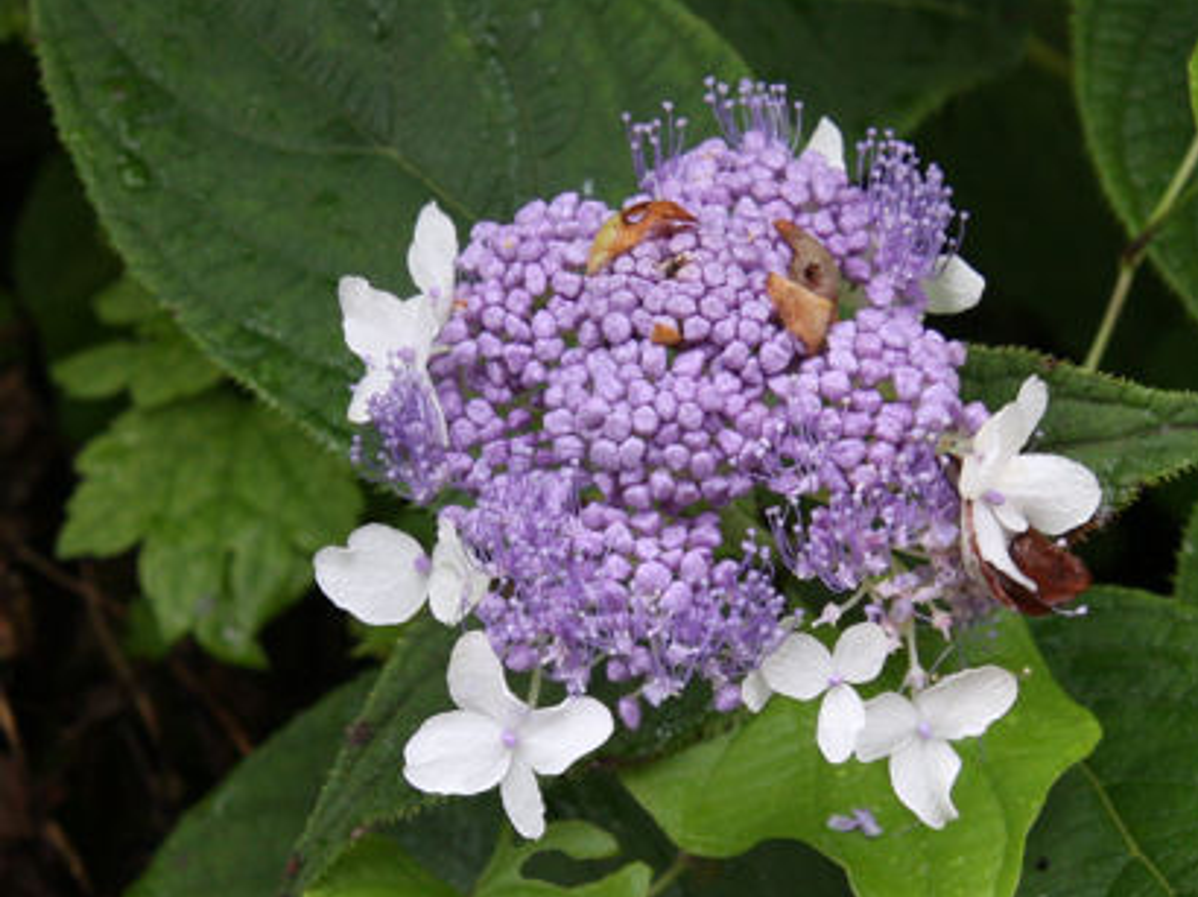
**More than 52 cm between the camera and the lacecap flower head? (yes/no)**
no

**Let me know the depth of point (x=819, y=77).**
Around 49.4 cm.

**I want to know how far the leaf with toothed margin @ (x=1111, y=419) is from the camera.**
That's 34.3 cm.

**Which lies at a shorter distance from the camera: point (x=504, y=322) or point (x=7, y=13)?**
Point (x=504, y=322) sits closer.

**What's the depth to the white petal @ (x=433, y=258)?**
It's 35.6 cm away.

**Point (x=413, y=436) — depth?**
It's roughly 33.8 cm from the lens.

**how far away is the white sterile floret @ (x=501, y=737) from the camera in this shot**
Roughly 32.5 cm.

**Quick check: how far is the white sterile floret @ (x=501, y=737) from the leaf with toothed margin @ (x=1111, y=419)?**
Roughly 9.3 cm.

